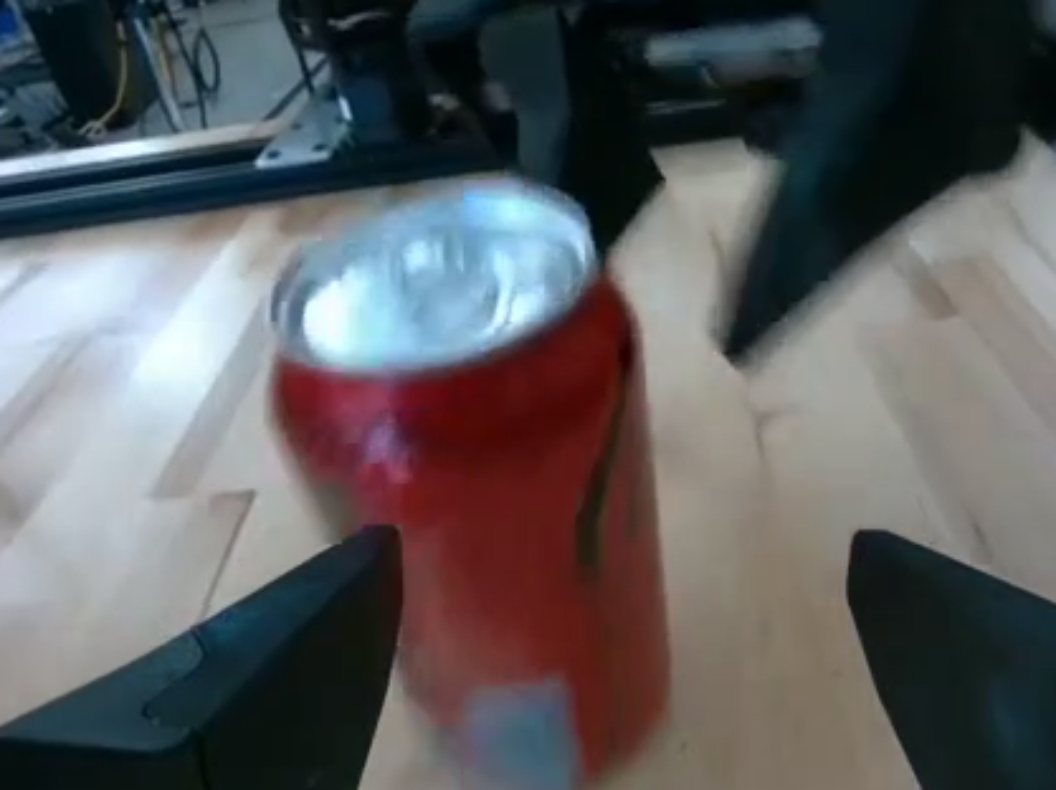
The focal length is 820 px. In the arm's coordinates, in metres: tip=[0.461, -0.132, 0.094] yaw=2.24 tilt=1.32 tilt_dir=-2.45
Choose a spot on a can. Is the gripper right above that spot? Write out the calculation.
Can: pixel (469, 474)
Spot straight below the gripper: below the image
Error right in the image ≈ -0.021 m
Error up in the image ≈ 0.015 m
Image right, in the arm's axes = (cos(yaw), sin(yaw)) = (cos(2.24), sin(2.24)) = (-0.620, 0.784)
Image up, in the arm's axes = (-sin(yaw), cos(yaw)) = (-0.784, -0.620)
Move = error right × image right + error up × image up = -0.021 × (-0.620, 0.784) + 0.015 × (-0.784, -0.620) = (0.001, -0.026) m
Target = tip + move = (0.461, -0.132) + (0.001, -0.026) = (0.462, -0.158) m
Length of the move = √(0.001² + (-0.026)²) = 0.026 m
Lined up (within 0.02 m)? 0.026 ≥ 0.02, so no
